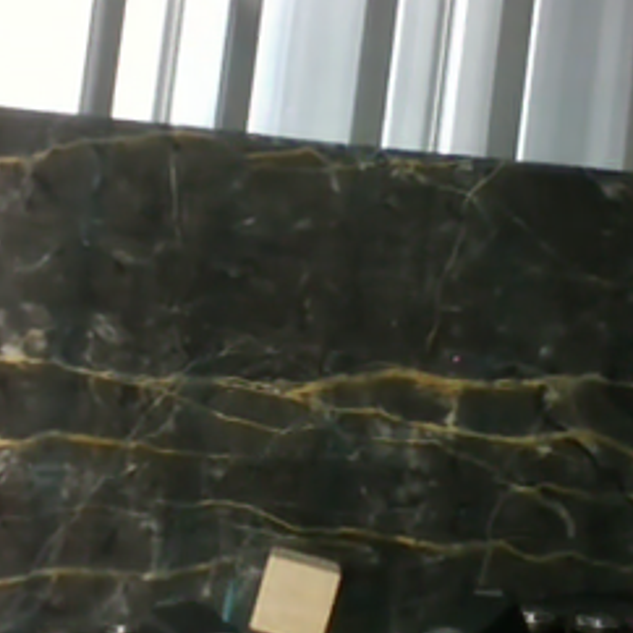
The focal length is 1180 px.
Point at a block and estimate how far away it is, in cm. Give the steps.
Position in the image: (291, 597)
Endpoints: (257, 588), (333, 607)
Span in the image = sqrt((333 - 257)^2 + (607 - 588)^2) = 78 px
Actual span ≈ 2.1 cm
Depth = focal length * actual span / span in the image = 1180 * 2.1 / 78 = 31.8 cm
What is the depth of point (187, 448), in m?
0.34
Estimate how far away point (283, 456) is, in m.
0.34
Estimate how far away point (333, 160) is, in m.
0.34
